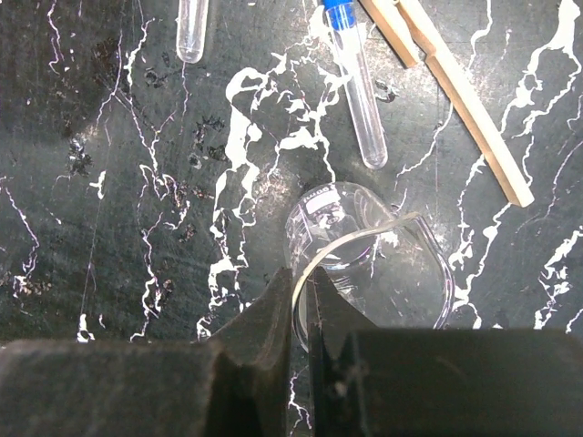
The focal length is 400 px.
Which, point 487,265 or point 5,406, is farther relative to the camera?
point 487,265

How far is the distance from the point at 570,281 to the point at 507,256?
0.039 meters

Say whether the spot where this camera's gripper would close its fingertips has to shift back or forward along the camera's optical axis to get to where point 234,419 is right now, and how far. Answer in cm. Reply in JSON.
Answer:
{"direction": "back", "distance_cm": 10.7}

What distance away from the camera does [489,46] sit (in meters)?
0.180

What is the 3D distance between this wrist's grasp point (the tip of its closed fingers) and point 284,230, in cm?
7.0

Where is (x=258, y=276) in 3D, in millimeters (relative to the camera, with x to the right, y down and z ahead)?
(-19, 33, 229)

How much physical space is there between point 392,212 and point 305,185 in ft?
0.158

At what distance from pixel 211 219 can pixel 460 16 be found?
0.159 m

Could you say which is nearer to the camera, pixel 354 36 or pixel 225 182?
pixel 354 36

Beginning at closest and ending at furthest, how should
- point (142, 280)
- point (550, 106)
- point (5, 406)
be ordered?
point (5, 406) → point (550, 106) → point (142, 280)

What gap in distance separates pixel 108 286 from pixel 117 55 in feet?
0.432

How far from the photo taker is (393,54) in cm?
18.6

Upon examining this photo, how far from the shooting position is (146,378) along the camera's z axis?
3.2cm

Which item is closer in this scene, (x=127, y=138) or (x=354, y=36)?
(x=354, y=36)

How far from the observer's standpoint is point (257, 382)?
0.156 ft

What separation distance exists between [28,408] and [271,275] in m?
0.197

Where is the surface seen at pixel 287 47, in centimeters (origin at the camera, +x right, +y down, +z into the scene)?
(-0.2, -8.2, 19.0)

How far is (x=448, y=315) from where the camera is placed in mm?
218

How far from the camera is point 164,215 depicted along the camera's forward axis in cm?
22.3

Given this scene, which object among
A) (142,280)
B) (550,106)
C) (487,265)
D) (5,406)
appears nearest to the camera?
(5,406)

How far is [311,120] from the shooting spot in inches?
7.84

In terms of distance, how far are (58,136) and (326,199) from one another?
5.83 inches

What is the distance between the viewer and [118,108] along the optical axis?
0.208 metres

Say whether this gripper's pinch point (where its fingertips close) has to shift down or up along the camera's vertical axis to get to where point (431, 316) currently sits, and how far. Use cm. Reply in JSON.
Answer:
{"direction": "down", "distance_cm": 3.5}

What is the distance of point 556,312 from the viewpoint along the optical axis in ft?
0.709

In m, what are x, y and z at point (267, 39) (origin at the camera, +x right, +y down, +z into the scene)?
(-0.011, -0.086, 0.190)

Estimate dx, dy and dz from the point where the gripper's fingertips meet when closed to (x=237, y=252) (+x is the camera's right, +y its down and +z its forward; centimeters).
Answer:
(-2.8, 0.0, 7.6)
